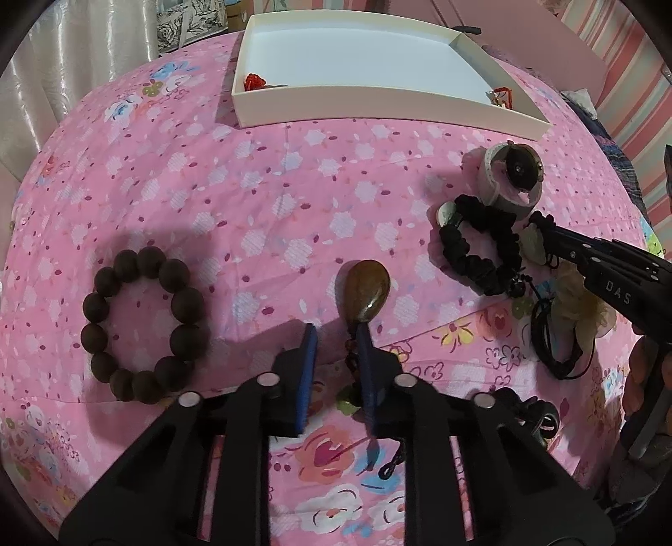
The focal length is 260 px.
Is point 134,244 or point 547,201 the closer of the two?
point 134,244

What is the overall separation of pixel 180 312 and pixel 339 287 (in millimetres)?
86

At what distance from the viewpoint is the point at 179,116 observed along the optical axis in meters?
0.17

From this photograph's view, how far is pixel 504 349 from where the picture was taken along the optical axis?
5.24 inches

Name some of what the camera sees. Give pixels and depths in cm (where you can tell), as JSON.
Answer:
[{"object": "brown teardrop pendant", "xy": [366, 290], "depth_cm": 13.2}, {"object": "dark wooden bead bracelet", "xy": [143, 328]}]

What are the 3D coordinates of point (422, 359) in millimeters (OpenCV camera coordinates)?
(47, 49, 129)

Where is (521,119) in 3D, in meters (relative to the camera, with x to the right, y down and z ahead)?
(0.192, -0.154, 0.182)

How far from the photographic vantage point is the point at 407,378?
79 millimetres

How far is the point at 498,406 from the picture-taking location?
6.0cm

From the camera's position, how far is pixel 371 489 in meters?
0.10

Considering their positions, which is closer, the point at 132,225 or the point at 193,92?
the point at 132,225

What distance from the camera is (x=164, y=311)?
12.5 centimetres

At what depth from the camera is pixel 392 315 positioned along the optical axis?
0.14 m

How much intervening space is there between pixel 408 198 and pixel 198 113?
0.631ft

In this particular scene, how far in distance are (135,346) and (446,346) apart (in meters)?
0.18

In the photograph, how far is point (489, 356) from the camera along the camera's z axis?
131mm

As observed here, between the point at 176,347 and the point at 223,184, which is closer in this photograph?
the point at 176,347

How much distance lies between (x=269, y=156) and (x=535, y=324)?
21.9cm
